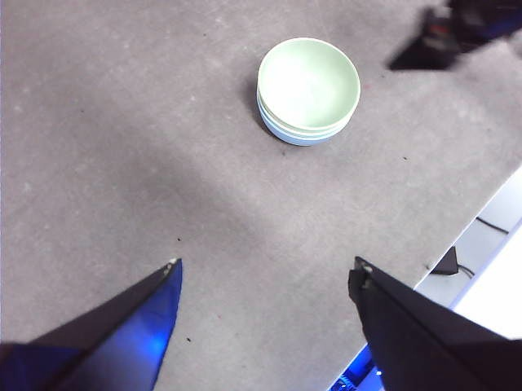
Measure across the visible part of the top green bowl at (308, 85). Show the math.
Actual size ~ 14.6 cm
Edge pixels: (258, 71), (358, 96)
Size in the image = sqrt((358 - 258)**2 + (96 - 71)**2) = 103 px
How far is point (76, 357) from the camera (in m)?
0.071
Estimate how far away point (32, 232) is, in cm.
47.1
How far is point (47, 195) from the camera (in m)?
0.491
